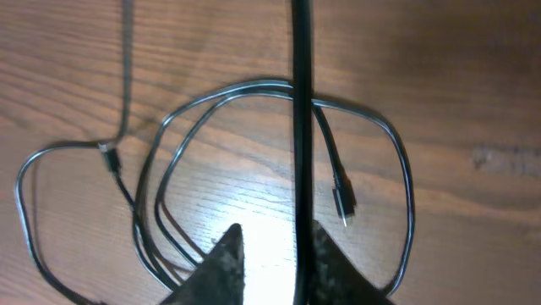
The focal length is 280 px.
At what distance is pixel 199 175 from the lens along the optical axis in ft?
0.734

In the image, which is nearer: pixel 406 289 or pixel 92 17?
pixel 406 289

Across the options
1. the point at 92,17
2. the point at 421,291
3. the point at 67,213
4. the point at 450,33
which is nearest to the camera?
the point at 450,33

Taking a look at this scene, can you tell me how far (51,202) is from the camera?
266 millimetres

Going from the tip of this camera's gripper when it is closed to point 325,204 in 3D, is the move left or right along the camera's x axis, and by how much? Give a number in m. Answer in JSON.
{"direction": "right", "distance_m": 0.042}

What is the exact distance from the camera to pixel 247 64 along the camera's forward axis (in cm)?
20.4

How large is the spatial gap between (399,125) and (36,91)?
0.316 m

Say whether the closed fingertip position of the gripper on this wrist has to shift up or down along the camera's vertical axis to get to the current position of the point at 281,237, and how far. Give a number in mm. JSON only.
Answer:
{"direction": "down", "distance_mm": 32}

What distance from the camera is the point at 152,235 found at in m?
0.242

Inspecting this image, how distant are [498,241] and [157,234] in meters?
0.255

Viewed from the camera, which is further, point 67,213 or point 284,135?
point 67,213

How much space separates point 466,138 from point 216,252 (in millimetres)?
178

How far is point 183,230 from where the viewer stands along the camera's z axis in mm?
233

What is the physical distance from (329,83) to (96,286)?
28.5cm

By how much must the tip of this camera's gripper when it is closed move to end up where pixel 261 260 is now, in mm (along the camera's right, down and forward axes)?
(-5, 52, 124)

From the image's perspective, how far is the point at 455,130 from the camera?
17.6cm

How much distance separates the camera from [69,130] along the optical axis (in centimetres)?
25.1

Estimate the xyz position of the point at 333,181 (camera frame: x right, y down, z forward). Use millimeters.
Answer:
(47, 22, 199)

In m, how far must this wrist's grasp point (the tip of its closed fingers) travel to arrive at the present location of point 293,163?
0.113

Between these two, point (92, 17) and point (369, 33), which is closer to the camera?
point (369, 33)

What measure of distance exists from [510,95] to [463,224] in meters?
0.086

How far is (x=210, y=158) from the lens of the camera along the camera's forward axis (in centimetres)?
22.0

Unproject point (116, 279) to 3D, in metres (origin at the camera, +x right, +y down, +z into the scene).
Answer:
(-0.144, 0.121, 0.257)

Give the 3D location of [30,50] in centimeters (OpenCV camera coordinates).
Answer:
(-22.0, -9.3, 25.1)

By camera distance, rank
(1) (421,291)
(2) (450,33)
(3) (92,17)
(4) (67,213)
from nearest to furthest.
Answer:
(2) (450,33)
(1) (421,291)
(3) (92,17)
(4) (67,213)

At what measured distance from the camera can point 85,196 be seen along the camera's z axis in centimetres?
25.5

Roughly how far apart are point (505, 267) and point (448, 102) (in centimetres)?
11.4
